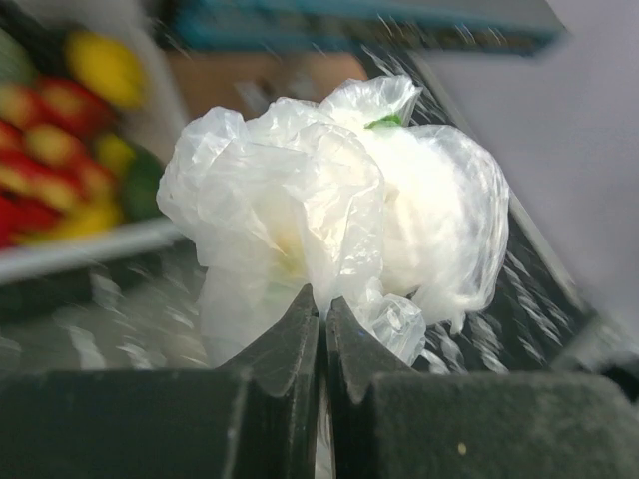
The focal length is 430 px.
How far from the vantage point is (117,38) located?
1.515 feet

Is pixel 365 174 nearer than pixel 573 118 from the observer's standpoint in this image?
Yes

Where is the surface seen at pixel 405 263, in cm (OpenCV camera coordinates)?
(3.3, 0.9, 16.2)

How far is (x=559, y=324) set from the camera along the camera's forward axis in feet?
2.487

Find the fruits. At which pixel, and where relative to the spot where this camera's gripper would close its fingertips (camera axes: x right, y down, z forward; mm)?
[21,130], offset (-257, -113, 224)

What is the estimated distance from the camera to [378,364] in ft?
0.266

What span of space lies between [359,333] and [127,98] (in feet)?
1.437

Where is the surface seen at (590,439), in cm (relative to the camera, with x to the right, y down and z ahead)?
(1.9, 1.4, 3.0)

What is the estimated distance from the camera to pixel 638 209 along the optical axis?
0.743 metres

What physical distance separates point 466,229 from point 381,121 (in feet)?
0.189

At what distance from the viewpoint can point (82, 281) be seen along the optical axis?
1.423ft

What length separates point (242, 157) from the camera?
0.479ft

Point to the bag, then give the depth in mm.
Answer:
(342,190), 140 mm

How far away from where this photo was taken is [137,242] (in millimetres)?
367

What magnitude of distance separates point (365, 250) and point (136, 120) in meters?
0.411

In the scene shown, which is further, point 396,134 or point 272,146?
point 396,134

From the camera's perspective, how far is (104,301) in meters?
0.435

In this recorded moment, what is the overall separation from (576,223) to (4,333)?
35.71 inches

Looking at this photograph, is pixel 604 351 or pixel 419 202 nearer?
pixel 419 202
